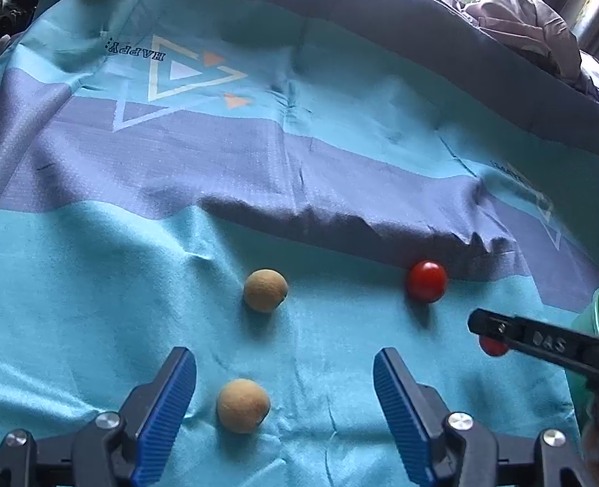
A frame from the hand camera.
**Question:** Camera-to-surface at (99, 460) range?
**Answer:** 54 millimetres

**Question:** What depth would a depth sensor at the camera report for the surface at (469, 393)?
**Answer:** 211 millimetres

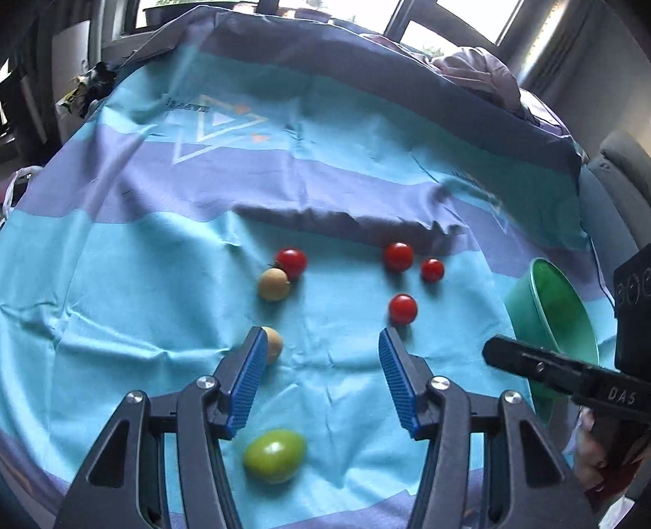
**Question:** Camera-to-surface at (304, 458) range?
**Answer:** 128 millimetres

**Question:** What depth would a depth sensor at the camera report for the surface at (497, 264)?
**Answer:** 352 millimetres

